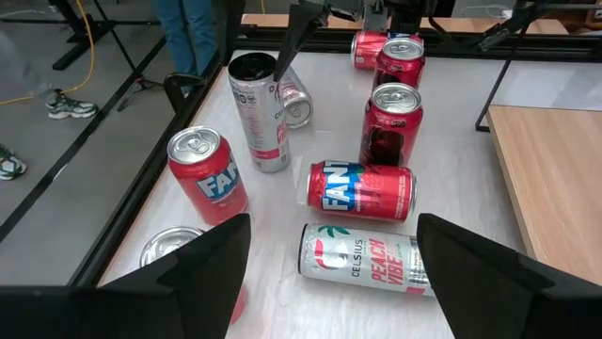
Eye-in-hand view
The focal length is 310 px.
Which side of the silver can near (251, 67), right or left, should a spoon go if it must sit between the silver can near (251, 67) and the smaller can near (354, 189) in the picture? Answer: right
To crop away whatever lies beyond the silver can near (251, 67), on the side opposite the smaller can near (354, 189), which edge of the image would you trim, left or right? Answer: left
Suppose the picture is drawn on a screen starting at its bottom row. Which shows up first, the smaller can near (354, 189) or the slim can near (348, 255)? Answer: the slim can
